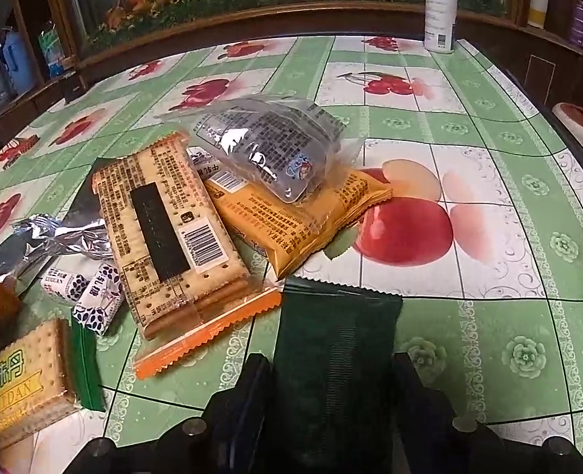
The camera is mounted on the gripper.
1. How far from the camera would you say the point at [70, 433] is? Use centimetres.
11.3
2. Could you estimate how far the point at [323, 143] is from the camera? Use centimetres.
15.8
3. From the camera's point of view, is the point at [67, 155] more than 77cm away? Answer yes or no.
no
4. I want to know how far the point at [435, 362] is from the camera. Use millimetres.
118
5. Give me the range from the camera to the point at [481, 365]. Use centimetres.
11.3
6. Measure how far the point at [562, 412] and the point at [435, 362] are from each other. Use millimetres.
64
